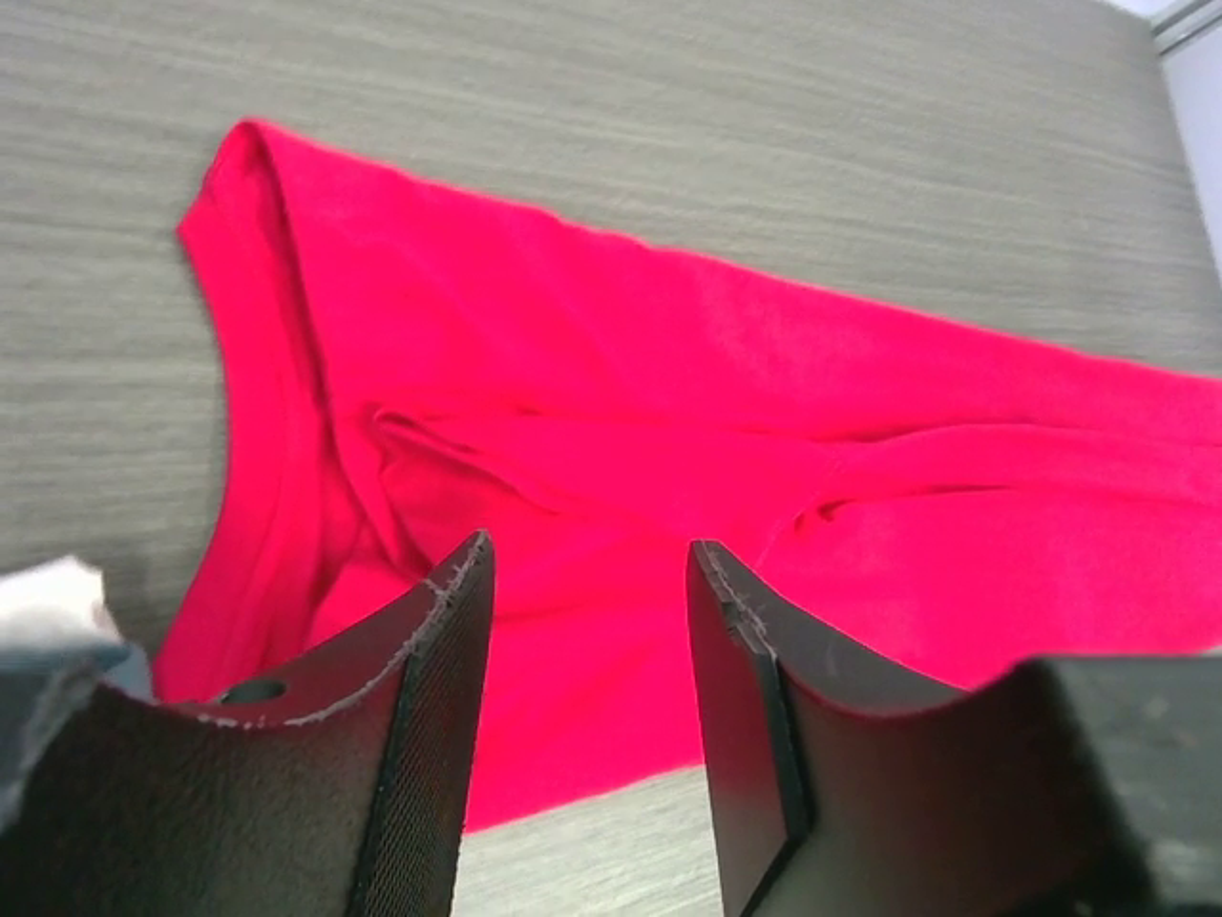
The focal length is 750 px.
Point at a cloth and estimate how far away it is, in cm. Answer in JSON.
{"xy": [455, 362], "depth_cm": 25.5}
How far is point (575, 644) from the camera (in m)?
0.264
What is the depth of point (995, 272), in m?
0.442
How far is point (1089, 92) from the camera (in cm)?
54.5
